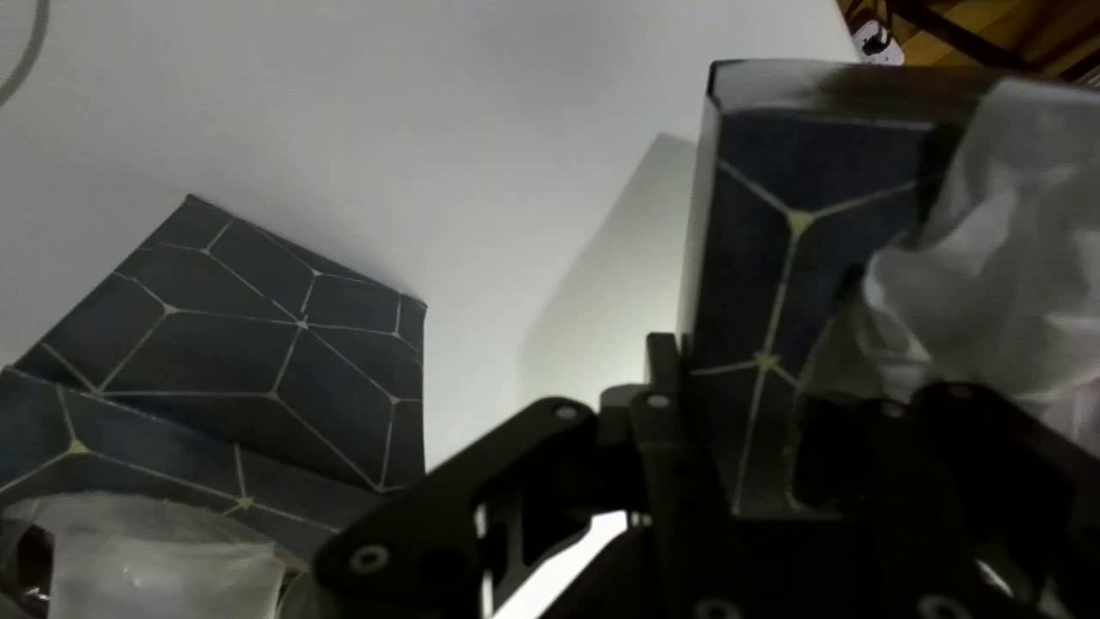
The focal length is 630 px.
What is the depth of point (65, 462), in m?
0.162
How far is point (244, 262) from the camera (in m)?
0.239
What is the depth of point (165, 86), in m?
0.241
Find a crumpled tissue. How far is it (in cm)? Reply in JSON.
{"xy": [987, 274], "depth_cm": 11.4}
